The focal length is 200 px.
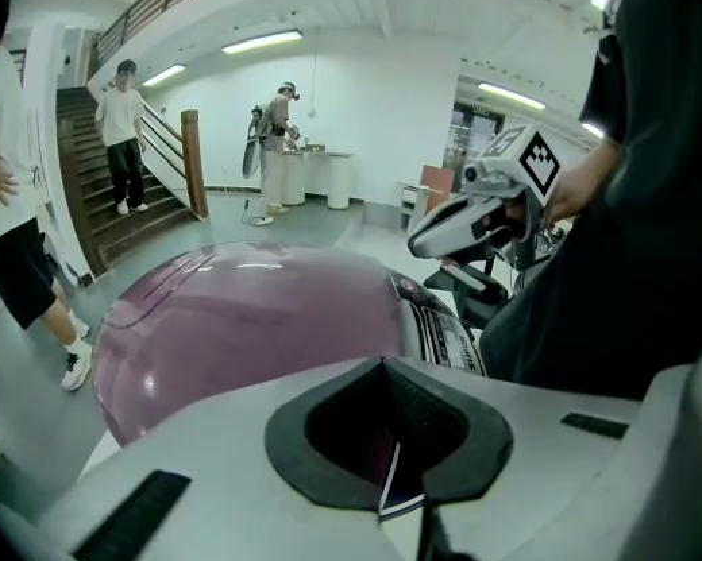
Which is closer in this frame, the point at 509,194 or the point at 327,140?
the point at 509,194

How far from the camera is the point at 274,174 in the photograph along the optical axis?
224.1cm

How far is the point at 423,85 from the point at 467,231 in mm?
3069

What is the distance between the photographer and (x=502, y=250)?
7.97 inches

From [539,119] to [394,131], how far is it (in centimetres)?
385.0

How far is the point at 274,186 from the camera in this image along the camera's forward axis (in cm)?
233.2

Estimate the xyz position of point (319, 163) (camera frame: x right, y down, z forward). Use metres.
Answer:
(-0.500, -1.697, 2.697)

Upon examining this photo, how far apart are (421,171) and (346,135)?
3.919 feet

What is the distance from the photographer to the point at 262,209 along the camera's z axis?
255.1cm

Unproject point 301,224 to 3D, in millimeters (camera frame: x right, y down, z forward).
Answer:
(-563, -623, 2222)

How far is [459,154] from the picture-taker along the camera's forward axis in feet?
13.549

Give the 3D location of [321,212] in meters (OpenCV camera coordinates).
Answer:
(-0.393, -0.889, 2.575)

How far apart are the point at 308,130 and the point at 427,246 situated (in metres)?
3.210

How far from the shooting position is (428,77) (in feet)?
5.735

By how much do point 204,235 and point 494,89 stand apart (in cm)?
438.8

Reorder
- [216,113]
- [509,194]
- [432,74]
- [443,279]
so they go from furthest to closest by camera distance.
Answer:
[216,113] → [432,74] → [443,279] → [509,194]

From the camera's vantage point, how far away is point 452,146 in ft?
13.371

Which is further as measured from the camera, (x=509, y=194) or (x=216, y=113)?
(x=216, y=113)

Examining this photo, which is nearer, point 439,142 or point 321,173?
point 439,142

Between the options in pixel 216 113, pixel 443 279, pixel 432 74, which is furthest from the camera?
pixel 216 113

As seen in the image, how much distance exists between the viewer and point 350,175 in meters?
2.498

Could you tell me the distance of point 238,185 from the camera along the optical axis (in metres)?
3.213

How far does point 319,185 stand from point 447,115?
2108 millimetres
